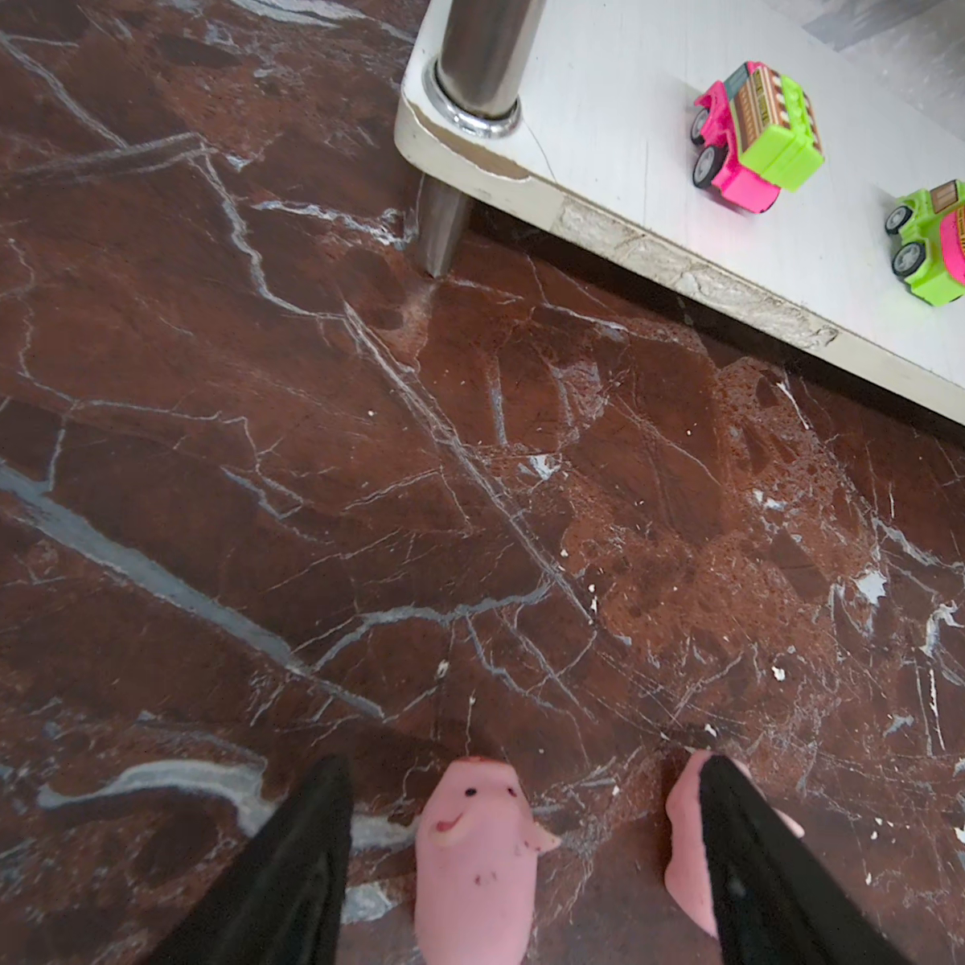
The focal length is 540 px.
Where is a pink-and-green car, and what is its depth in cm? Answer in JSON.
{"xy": [753, 129], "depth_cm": 17.5}
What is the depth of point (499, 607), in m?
0.184
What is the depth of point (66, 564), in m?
0.142
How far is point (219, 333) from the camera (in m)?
0.178
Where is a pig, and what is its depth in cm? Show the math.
Position in the image: (484, 839)
Edge pixels: (417, 860), (537, 862)
Apparent span = √((537 − 417)² + (862 − 860)²) = 120 px
Actual span ≈ 3.0 cm
Distance from the camera = focal length × actual span ÷ apparent span = 540 × 3.0 ÷ 120 = 13.5 cm
